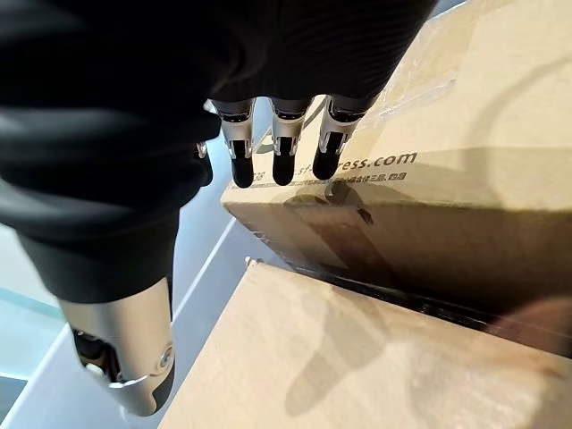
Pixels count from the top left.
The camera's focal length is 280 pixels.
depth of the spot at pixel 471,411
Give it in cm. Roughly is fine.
Around 9 cm.
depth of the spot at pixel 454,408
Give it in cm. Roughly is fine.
Around 9 cm.
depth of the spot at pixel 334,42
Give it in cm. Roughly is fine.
Around 6 cm.
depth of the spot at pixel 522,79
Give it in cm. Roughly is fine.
Around 9 cm.
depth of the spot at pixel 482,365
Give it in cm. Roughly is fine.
Around 9 cm.
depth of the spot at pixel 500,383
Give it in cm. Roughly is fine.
Around 8 cm.
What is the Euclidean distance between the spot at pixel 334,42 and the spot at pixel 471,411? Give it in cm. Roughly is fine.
I get 11 cm.
